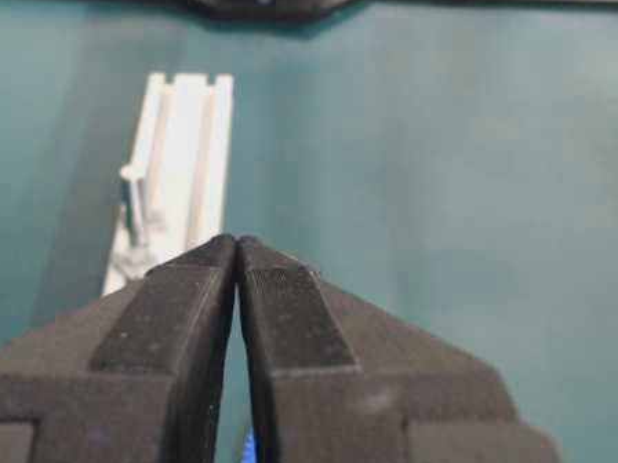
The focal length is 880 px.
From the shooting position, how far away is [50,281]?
473mm

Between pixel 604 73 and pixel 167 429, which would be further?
pixel 604 73

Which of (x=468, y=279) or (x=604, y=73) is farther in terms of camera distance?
(x=604, y=73)

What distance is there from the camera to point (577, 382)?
43.9 centimetres

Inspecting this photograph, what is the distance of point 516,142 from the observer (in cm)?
62.2

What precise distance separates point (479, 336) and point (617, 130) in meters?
0.259

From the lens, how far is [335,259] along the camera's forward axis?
511 mm

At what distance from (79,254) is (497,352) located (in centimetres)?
23.5

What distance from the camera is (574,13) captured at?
78.3 cm

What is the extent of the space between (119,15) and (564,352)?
18.52 inches

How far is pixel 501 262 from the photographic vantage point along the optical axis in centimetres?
51.9

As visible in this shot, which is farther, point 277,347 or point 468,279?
point 468,279

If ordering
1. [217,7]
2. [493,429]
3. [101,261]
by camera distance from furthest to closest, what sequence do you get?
[217,7] → [101,261] → [493,429]

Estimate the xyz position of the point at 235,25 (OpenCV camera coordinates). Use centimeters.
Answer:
(-6.3, -17.7, 74.7)

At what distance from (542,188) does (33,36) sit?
1.354 feet

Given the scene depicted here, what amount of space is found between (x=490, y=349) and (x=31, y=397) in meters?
0.389

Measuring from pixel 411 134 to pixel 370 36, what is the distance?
0.496 ft

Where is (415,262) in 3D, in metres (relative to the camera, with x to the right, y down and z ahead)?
(0.062, 0.018, 0.514)

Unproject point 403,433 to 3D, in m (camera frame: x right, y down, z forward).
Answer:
(0.009, 0.020, 0.089)

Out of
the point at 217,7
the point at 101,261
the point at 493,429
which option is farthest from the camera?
the point at 217,7

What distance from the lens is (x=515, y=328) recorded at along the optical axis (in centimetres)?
47.1

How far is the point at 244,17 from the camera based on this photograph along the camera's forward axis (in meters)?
0.696

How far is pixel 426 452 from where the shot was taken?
0.086m
